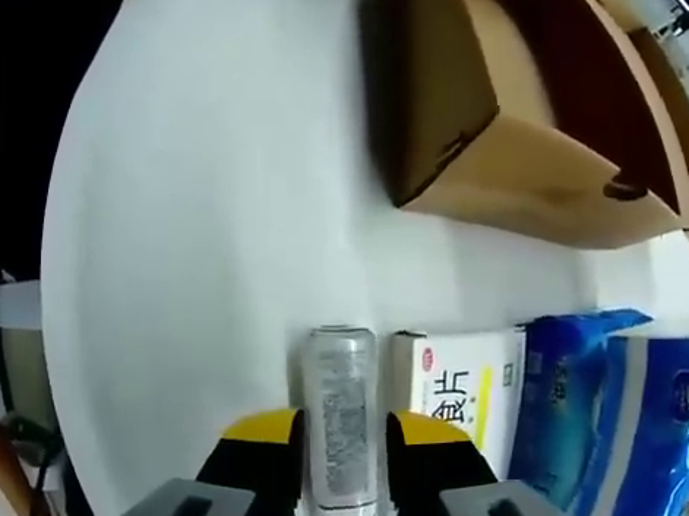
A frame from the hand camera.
Input: Which one is more in the foreground, the spot at (199, 507) or the spot at (413, 139)?
Output: the spot at (199, 507)
Input: Which one is more in the foreground, the spot at (332, 395) or the spot at (192, 51)?
Output: the spot at (332, 395)
Input: I want to know how far the spot at (249, 211) is from the camera.
Output: 5.8in
Input: The spot at (467, 293) is how far from the camera?
Output: 6.2in
Input: More than 4in between the camera and the spot at (370, 218)?
Output: yes
Input: How far is the spot at (413, 139) to the spot at (332, 395)?
Output: 4.8in
Input: Measure the spot at (192, 51) to the spot at (249, 211), straight line.
Output: 5.2in
